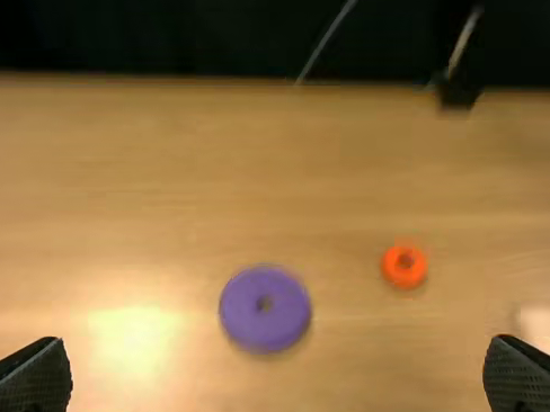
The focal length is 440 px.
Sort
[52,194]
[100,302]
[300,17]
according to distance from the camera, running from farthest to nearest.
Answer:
[300,17] → [52,194] → [100,302]

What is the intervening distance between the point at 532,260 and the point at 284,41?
17.93 inches

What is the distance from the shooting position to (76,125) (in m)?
0.528

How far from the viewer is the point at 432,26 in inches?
26.74

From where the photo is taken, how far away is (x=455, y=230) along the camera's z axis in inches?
18.05

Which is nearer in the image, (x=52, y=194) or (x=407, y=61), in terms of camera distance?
(x=52, y=194)

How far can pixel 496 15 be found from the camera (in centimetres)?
69.1

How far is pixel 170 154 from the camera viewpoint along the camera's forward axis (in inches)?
19.88

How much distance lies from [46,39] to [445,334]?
67.1cm

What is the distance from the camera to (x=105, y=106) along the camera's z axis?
1.819 ft

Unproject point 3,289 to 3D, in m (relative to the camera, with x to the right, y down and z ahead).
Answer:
(-0.237, 0.074, 0.381)

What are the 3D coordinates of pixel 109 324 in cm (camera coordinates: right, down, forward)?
(-13.8, 10.0, 36.6)

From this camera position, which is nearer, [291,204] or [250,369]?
[250,369]

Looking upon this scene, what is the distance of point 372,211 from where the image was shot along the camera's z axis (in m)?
0.468

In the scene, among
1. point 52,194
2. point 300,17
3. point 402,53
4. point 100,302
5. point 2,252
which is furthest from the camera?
point 402,53

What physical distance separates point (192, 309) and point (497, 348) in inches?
12.99

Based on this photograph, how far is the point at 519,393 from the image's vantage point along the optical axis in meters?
0.070

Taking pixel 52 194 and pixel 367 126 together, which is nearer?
pixel 52 194

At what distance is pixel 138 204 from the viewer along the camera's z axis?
0.455 m

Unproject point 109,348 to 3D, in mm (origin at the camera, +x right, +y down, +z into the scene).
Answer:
(-133, 115, 353)

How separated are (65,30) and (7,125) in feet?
0.685

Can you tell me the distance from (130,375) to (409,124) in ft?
1.438

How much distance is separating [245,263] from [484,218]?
261 millimetres
